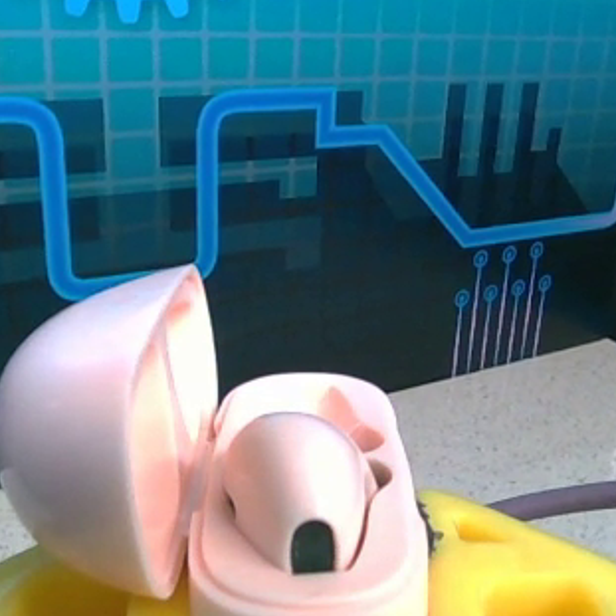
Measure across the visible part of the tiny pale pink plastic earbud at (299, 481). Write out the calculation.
True size ≈ 1.3 cm
Opposite edges: (299, 412), (299, 573)
Size in the image = 573 − 412 = 161 px
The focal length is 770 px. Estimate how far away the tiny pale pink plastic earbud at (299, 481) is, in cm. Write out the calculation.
Depth = focal length × true size / size in the image = 770 × 1.3 / 161 = 6.2 cm
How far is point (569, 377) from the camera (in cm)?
80.0
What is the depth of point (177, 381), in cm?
8.0
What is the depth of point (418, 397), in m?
0.747
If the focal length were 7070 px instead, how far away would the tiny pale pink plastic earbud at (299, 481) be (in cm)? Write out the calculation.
Depth = focal length × true size / size in the image = 7070 × 1.3 / 161 = 57.1 cm
